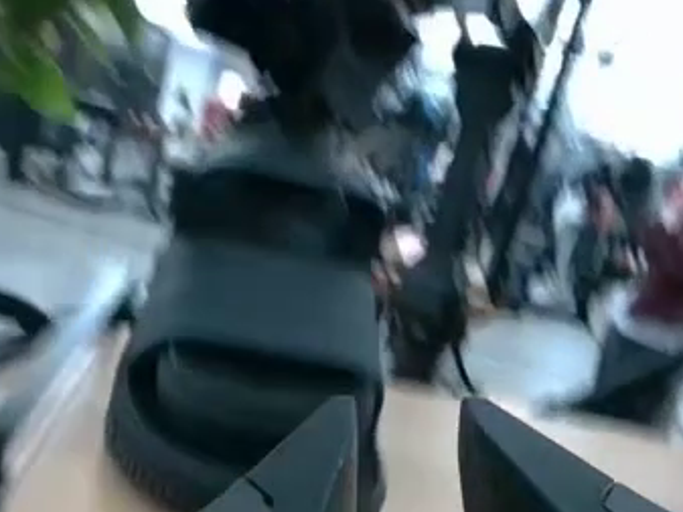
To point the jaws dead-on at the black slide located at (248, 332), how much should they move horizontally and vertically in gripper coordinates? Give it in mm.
It's 48 millimetres left and 25 millimetres down in the gripper's frame.
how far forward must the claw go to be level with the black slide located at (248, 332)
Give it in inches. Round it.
4 inches forward.
